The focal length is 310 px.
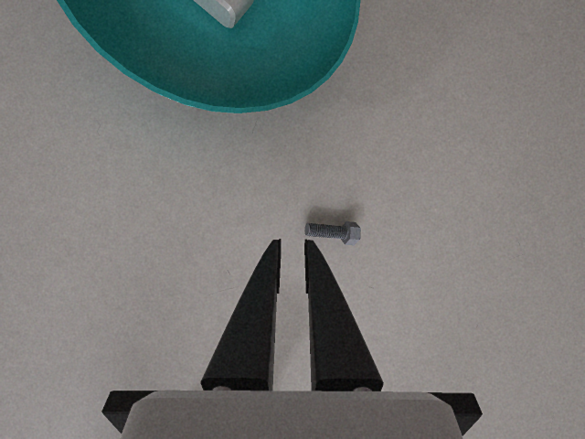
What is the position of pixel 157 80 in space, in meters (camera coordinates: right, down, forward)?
(-0.081, -0.084, 0.188)

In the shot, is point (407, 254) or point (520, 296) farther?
point (520, 296)

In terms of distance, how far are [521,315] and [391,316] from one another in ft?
0.48

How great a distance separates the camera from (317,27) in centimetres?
22.9

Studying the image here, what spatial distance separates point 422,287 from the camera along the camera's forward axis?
0.27m

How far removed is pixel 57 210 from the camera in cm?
18.9

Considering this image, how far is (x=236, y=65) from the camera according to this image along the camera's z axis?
0.22 meters

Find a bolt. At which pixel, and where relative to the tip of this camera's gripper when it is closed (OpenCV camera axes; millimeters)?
(342, 232), offset (37, -1, 88)

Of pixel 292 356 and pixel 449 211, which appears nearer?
pixel 292 356

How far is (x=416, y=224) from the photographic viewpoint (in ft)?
0.88

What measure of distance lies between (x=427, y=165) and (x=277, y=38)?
162 mm

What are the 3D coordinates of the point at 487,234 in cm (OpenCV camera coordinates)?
(18.2, 1.4, 29.3)

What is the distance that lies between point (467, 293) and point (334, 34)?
243 mm

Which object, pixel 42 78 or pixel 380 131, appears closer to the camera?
pixel 42 78

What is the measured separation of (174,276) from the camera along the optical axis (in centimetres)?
20.7

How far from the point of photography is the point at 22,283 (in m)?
0.18

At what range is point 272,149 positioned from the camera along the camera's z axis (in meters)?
0.23

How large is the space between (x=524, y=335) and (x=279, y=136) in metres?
0.30
